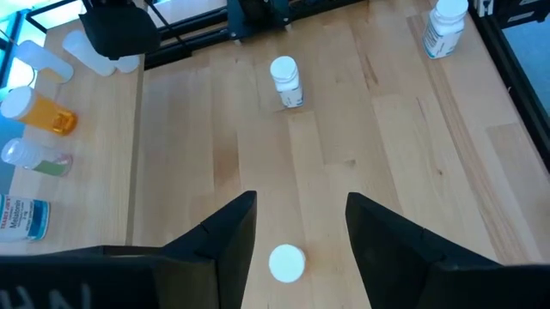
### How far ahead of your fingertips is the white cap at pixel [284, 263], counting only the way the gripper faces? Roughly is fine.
7in

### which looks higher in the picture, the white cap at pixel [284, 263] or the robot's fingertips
the robot's fingertips

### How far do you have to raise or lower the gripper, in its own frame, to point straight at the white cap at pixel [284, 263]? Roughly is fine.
down by 7in

